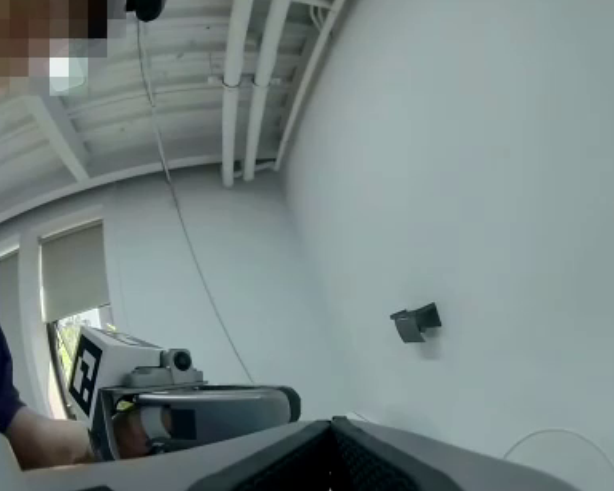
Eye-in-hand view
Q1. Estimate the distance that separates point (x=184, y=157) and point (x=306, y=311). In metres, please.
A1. Around 1.51m.

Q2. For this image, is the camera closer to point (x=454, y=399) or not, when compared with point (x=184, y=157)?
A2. Yes.

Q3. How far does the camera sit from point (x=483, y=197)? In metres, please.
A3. Around 0.60m.

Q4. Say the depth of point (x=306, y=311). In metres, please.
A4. Around 1.77m.

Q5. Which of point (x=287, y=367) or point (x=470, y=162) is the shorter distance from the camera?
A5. Point (x=470, y=162).

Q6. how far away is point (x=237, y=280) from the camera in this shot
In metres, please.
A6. Around 1.75m.

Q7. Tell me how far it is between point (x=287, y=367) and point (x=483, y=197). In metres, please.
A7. Around 1.55m.

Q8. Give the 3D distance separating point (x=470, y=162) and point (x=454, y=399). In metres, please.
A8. Around 0.87m.

